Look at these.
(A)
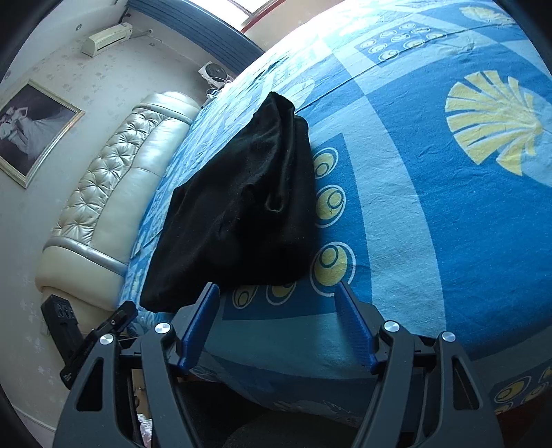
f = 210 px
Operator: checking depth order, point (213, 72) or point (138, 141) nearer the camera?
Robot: Point (138, 141)
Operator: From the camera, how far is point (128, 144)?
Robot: 114.5 centimeters
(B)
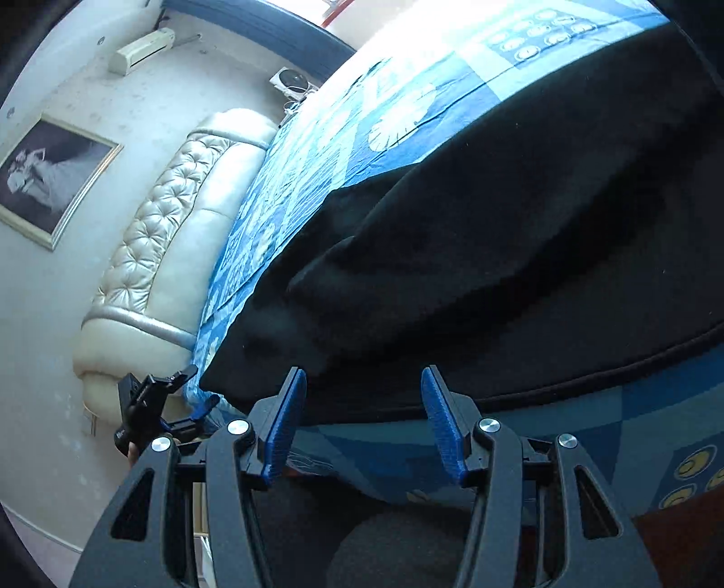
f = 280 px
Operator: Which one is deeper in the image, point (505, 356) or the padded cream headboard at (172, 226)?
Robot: The padded cream headboard at (172, 226)
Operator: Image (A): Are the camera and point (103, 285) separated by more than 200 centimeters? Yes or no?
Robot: No
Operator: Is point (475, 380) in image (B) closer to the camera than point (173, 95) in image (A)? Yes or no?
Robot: Yes
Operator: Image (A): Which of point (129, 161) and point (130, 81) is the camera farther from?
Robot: Point (130, 81)
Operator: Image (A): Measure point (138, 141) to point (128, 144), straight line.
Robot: 8.2 centimeters
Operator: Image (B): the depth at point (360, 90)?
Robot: 54.4 centimeters
